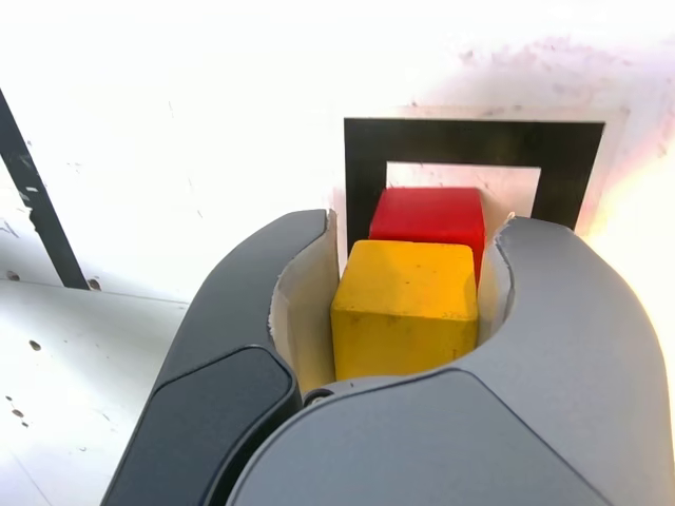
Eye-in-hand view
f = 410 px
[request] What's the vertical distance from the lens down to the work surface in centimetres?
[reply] 17.0
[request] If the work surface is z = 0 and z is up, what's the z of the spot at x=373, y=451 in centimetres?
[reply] 13.7
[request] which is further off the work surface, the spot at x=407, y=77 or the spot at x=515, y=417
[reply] spot at x=515, y=417
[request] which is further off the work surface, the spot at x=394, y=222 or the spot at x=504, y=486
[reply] spot at x=504, y=486
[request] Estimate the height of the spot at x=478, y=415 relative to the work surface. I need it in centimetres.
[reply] 13.0
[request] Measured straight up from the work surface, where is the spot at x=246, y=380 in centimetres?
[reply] 12.7
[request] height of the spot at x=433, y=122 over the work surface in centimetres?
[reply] 0.0
